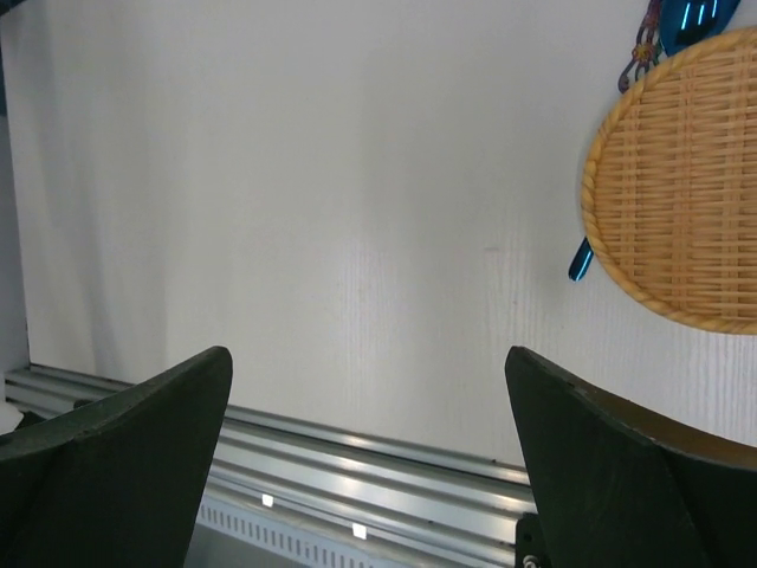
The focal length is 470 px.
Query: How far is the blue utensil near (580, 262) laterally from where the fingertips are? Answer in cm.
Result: 14.9 to the right
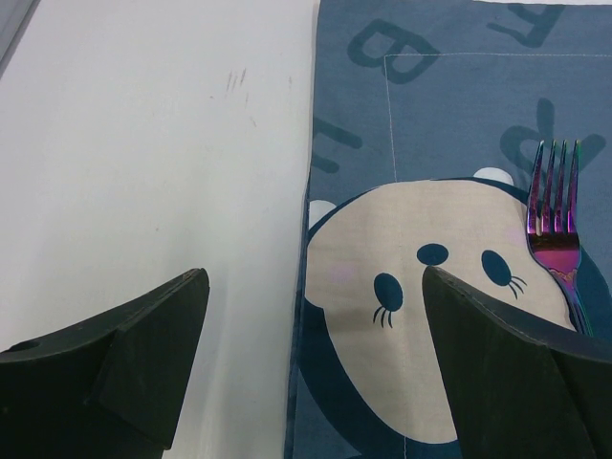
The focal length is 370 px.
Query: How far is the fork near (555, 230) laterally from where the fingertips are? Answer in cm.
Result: 12.7 to the right
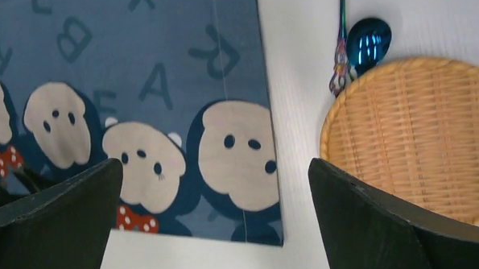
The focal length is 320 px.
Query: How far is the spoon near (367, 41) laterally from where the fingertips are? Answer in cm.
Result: 14.1 to the right
